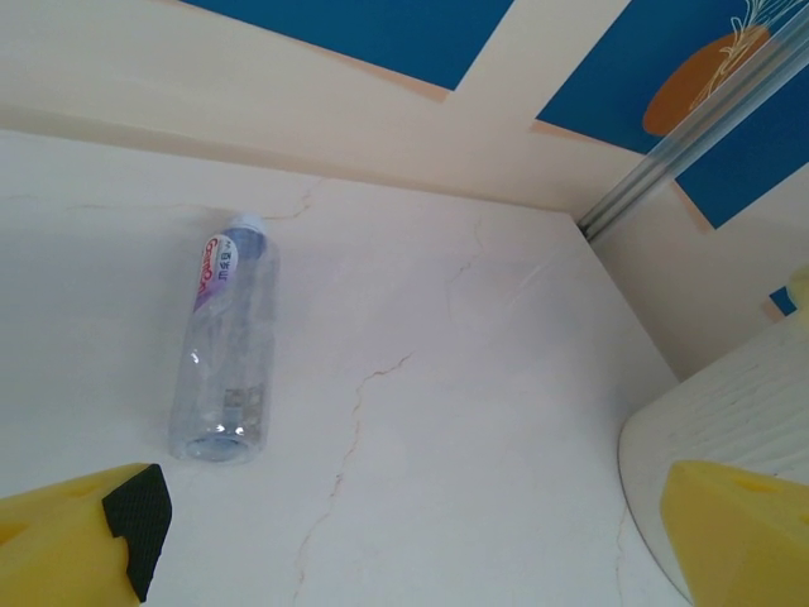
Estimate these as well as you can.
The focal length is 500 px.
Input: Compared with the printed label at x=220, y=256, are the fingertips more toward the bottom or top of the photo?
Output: Bottom
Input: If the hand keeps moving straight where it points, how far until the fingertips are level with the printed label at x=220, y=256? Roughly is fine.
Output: Approx. 24 cm
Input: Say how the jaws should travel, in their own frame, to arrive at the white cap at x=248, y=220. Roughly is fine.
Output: 12 cm left; 3 cm down; 29 cm forward
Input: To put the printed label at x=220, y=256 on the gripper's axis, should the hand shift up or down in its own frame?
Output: Down
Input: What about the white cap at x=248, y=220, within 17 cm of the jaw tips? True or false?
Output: False
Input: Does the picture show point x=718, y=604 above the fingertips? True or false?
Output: False
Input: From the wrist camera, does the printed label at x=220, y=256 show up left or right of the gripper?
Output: Left
